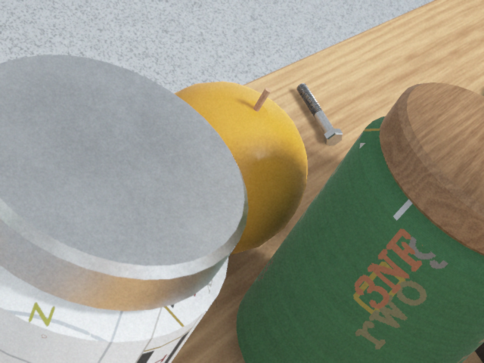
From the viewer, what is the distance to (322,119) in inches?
18.41

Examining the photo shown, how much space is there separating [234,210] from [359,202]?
0.079m

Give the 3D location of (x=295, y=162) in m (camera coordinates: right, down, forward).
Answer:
(0.020, -0.007, 0.335)

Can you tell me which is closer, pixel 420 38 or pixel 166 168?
pixel 166 168

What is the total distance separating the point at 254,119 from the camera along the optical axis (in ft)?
1.080

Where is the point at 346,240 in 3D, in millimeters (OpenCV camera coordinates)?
(33, 19, 279)

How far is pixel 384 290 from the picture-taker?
0.895ft

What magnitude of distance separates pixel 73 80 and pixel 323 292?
0.119m

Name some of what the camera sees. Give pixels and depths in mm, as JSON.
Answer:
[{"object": "bolt", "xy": [320, 116], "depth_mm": 469}]

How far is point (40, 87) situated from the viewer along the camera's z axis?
0.673ft

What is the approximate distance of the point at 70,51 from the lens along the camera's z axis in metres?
1.755

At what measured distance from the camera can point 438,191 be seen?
0.836 ft

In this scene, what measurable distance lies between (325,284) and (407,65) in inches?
12.71

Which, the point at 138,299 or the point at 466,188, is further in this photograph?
the point at 466,188

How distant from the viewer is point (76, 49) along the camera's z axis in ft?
5.795

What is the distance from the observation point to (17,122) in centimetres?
19.3

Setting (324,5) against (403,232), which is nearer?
(403,232)

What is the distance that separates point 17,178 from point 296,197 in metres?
0.173
